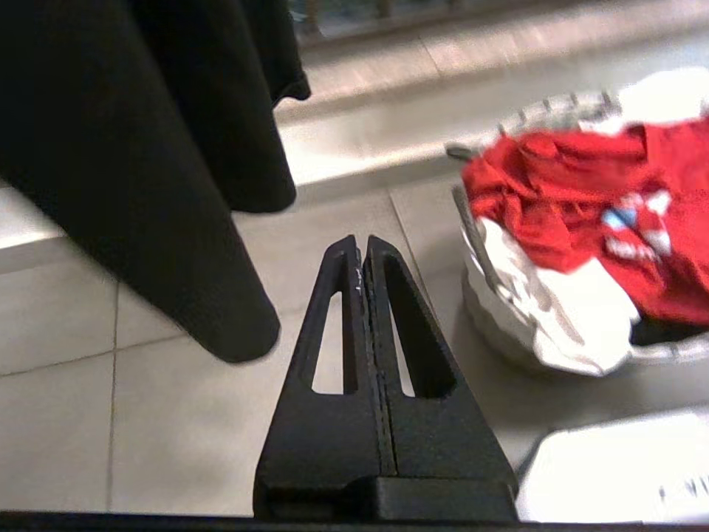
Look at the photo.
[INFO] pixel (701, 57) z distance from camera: 981mm
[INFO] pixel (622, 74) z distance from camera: 964mm
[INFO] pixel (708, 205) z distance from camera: 559mm
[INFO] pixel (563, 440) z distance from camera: 535mm
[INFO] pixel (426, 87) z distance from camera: 857mm
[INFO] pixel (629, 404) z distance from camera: 789mm
